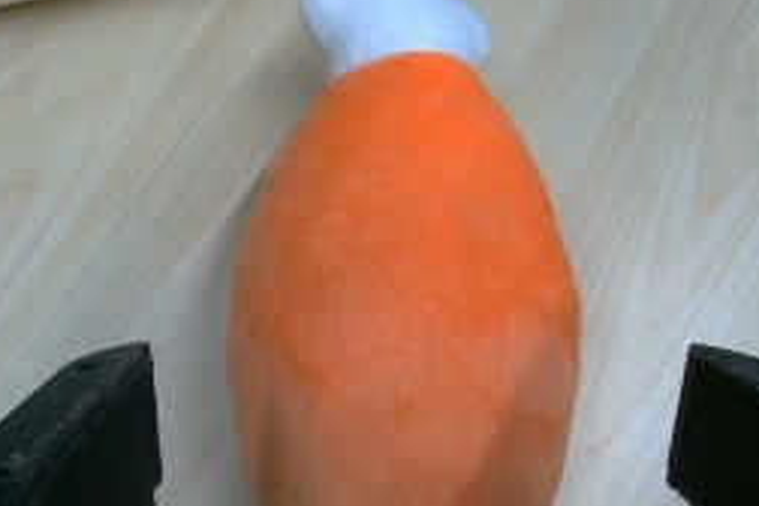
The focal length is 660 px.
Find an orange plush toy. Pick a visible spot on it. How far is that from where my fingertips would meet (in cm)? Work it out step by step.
Where the fingertips would meet: pixel (414, 381), depth ~ 11.4 cm
Orange plush toy: pixel (405, 305), depth ~ 12.5 cm
Forward = object depth - fingertip depth = 12.5 - 11.4 = 1.1 cm
Right of the fingertips ~ -0.1 cm
Down from the fingertips ~ -1.4 cm
Straight-line distance = sqrt(forward**2 + right**2 + down**2) = sqrt(1.1**2 + (-0.1)**2 + (-1.4)**2) = 1.8 cm
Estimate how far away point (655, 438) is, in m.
0.171
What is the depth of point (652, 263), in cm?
18.5
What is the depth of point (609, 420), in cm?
17.1
